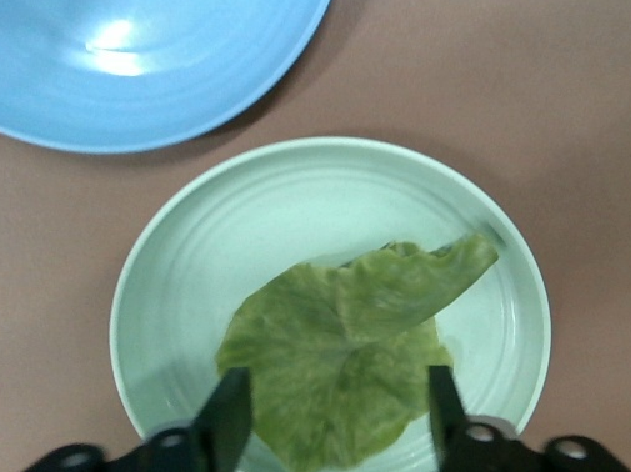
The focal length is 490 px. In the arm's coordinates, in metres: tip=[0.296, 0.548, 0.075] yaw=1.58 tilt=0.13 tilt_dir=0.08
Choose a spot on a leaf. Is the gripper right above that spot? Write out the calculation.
Leaf: at (336, 344)
Where the gripper would land: (344, 321)
Offset right in the image: about -0.003 m
Offset up in the image: about -0.013 m
Image right, in the arm's axes = (cos(yaw), sin(yaw)) = (cos(1.58), sin(1.58)) = (-0.009, 1.000)
Image up, in the arm's axes = (-sin(yaw), cos(yaw)) = (-1.000, -0.009)
Move = offset right * image right + offset up * image up = -0.003 * (-0.009, 1.000) + (-0.013) * (-1.000, -0.009) = (0.013, -0.003) m
Goal = tip + move = (0.296, 0.548) + (0.013, -0.003) = (0.309, 0.545) m
Distance to move = sqrt(0.013^2 + (-0.003)^2) = 0.013 m
Lined up (within 0.02 m)? 0.013 < 0.02, so yes
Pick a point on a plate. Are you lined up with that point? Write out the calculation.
Plate: at (322, 200)
Where the gripper would land: (344, 321)
Offset right in the image: about -0.009 m
Offset up in the image: about 0.049 m
Image right, in the arm's axes = (cos(yaw), sin(yaw)) = (cos(1.58), sin(1.58)) = (-0.009, 1.000)
Image up, in the arm's axes = (-sin(yaw), cos(yaw)) = (-1.000, -0.009)
Move = offset right * image right + offset up * image up = -0.009 * (-0.009, 1.000) + 0.049 * (-1.000, -0.009) = (-0.049, -0.009) m
Goal = tip + move = (0.296, 0.548) + (-0.049, -0.009) = (0.247, 0.539) m
Distance to move = sqrt((-0.049)^2 + (-0.009)^2) = 0.050 m
Lined up (within 0.02 m)? 0.050 >= 0.02, so no
